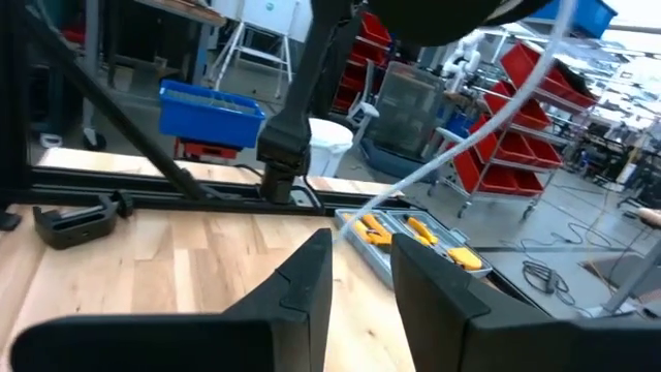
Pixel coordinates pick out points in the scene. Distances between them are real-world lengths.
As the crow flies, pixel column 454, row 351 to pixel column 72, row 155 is 672mm.
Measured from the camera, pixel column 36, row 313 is 304mm away.
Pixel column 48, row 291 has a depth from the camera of 326mm.
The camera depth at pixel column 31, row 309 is 307mm.
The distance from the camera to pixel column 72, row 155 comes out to 551mm.
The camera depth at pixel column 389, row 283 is 498mm.
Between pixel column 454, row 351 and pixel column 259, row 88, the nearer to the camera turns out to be pixel column 454, row 351.
